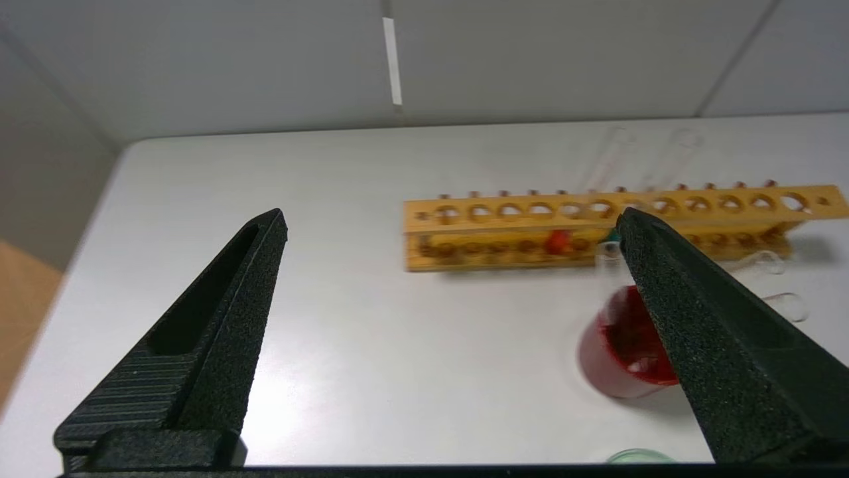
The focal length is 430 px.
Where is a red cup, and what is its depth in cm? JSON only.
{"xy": [626, 334], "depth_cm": 39.8}
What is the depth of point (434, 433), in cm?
39.3
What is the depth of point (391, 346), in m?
0.44
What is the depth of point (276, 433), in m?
0.40
